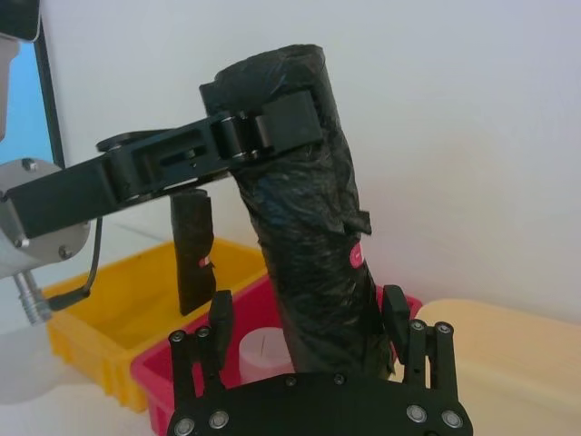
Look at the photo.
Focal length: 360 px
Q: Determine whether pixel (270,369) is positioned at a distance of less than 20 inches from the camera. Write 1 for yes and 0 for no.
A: 1
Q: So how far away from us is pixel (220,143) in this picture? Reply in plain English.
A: Maybe 5.2 inches.
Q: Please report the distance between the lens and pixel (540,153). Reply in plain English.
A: Estimated at 14.3 inches.
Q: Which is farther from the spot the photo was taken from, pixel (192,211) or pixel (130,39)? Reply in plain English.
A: The more distant is pixel (130,39).
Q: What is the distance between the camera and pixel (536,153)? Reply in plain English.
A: Looks like 14.4 inches.
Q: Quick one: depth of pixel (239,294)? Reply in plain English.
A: 15.6 inches.
